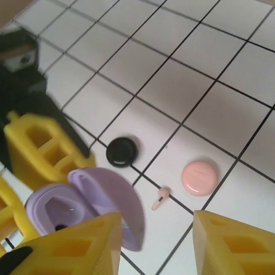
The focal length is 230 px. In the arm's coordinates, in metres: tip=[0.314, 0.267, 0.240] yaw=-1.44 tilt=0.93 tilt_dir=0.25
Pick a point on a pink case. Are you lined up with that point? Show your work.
Pink case: pixel (199, 177)
Where the gripper would land if lowered vertically: (184, 242)
Error right in the picture ≈ 0.028 m
Error up in the picture ≈ 0.079 m
Picture right, in the arm's axes = (cos(yaw), sin(yaw)) = (cos(-1.44), sin(-1.44)) = (0.130, -0.991)
Picture up, in the arm's axes = (-sin(yaw), cos(yaw)) = (0.991, 0.130)
Move = error right · picture right + error up · picture up = 0.028 · (0.130, -0.991) + 0.079 · (0.991, 0.130) = (0.082, -0.017) m
New position = tip + move = (0.314, 0.267) + (0.082, -0.017) = (0.396, 0.250) m
Length of the move = √(0.082² + (-0.017)²) = 0.084 m
Lined up (within 0.02 m)? 0.084 ≥ 0.02, so no
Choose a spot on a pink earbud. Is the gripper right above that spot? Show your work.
Pink earbud: pixel (161, 198)
Where the gripper would land if lowered vertically: (184, 242)
Error right in the picture ≈ -0.027 m
Error up in the picture ≈ 0.055 m
Picture right, in the arm's axes = (cos(yaw), sin(yaw)) = (cos(-1.44), sin(-1.44)) = (0.130, -0.991)
Picture up, in the arm's axes = (-sin(yaw), cos(yaw)) = (0.991, 0.130)
Move = error right · picture right + error up · picture up = -0.027 · (0.130, -0.991) + 0.055 · (0.991, 0.130) = (0.051, 0.034) m
New position = tip + move = (0.314, 0.267) + (0.051, 0.034) = (0.365, 0.301) m
Length of the move = √(0.051² + 0.034²) = 0.061 m
Lined up (within 0.02 m)? 0.061 ≥ 0.02, so no
